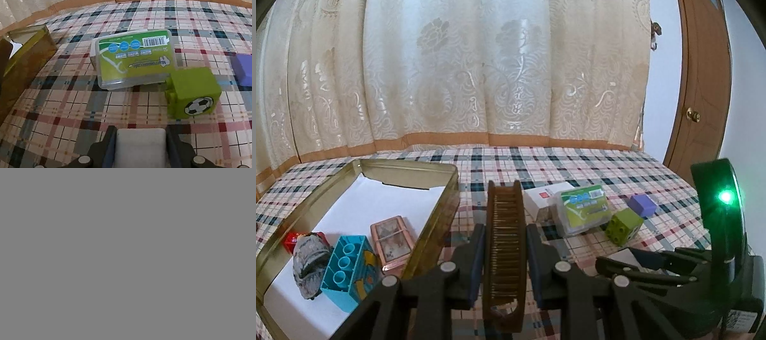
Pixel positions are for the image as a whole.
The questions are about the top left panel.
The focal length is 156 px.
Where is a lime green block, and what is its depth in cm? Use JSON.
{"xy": [192, 95], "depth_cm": 11.5}
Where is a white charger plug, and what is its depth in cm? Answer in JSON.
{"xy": [140, 162], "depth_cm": 9.8}
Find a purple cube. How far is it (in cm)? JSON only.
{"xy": [251, 70], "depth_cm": 14.1}
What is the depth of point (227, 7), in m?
0.302
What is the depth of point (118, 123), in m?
0.141
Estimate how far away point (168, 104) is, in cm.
14.2
